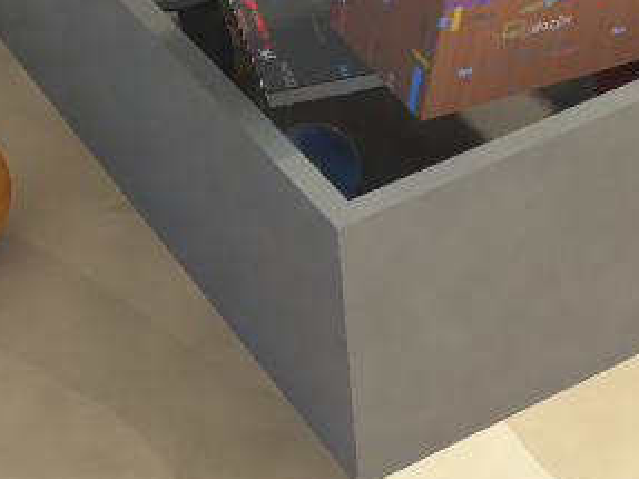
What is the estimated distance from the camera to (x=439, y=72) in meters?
0.558

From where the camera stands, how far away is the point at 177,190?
0.659 meters

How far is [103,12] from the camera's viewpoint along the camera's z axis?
2.154 ft

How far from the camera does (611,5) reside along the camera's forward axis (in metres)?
0.583

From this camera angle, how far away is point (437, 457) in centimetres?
60.6

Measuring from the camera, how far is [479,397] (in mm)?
603

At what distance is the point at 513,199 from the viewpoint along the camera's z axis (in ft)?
1.816

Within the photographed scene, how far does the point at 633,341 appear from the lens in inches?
24.89
